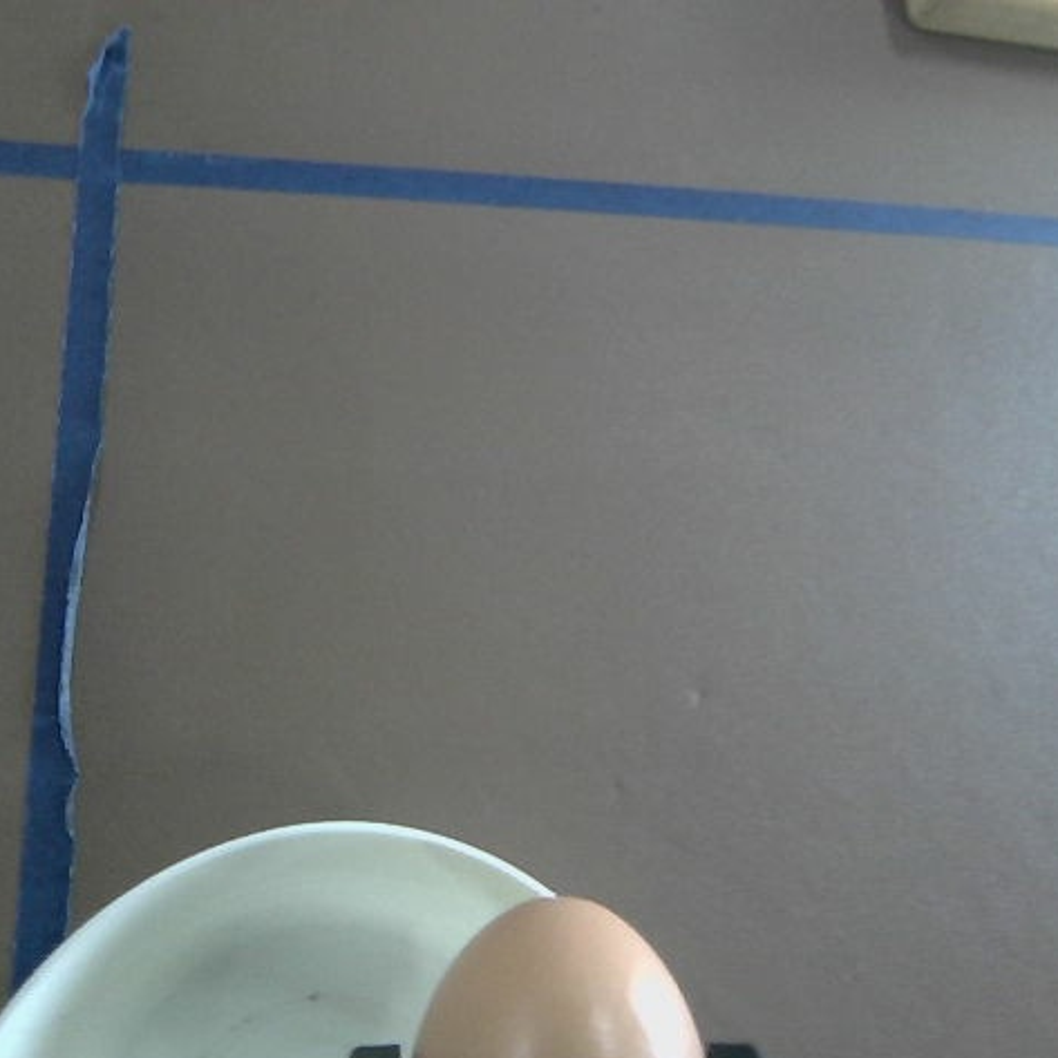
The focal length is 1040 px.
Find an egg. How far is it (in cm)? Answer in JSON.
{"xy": [558, 989], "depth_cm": 15.1}
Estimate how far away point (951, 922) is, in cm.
24.0
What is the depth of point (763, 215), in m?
0.294
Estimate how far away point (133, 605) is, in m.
0.227
